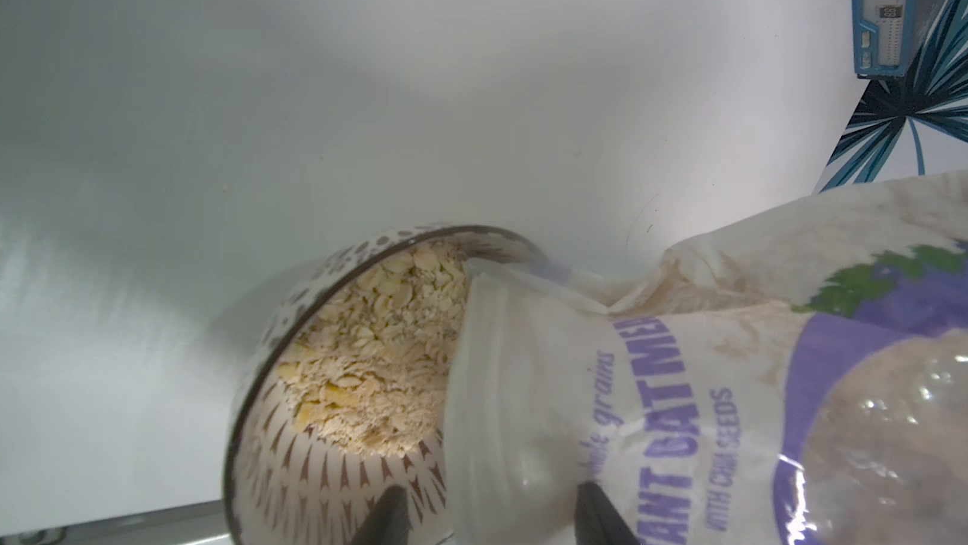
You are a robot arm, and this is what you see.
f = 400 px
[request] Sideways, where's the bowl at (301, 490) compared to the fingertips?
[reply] 61 mm left
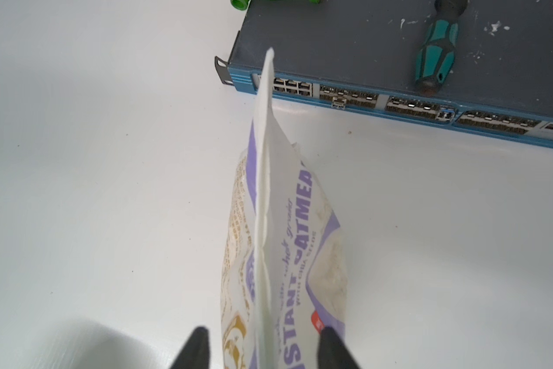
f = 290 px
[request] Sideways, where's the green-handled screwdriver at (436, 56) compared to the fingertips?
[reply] 144 mm right
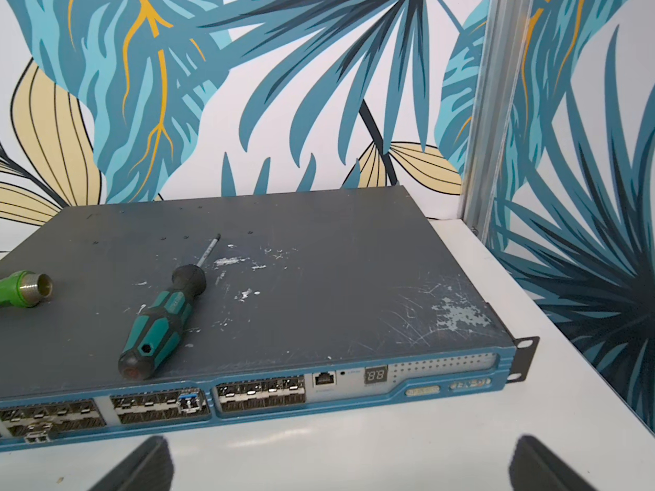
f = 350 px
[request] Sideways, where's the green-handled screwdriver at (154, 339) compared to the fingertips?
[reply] 117 mm left
